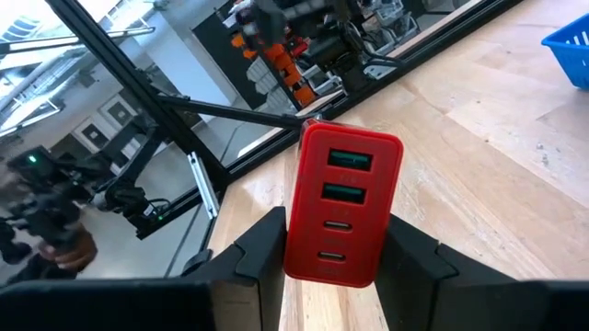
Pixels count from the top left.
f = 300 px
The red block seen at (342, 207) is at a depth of 0.081 m.
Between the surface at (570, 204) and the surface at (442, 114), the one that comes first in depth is the surface at (570, 204).
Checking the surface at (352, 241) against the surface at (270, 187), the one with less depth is the surface at (352, 241).
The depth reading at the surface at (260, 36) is 0.395 m.
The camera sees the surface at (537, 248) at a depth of 0.205 m.
